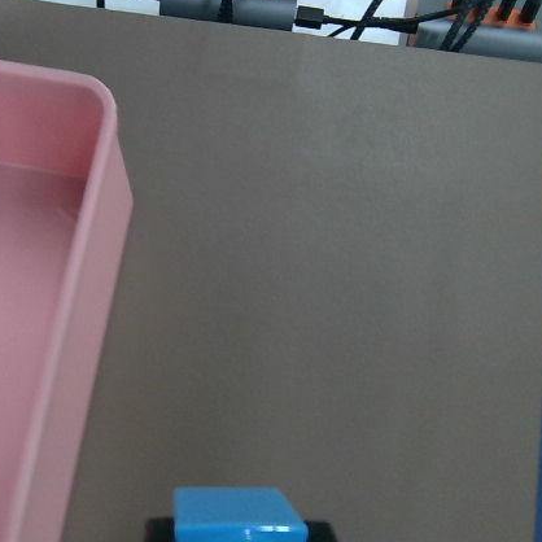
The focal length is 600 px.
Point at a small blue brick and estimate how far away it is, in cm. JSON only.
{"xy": [237, 518], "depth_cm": 14.5}
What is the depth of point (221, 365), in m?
0.288
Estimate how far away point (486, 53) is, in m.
0.398
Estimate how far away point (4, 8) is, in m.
0.337
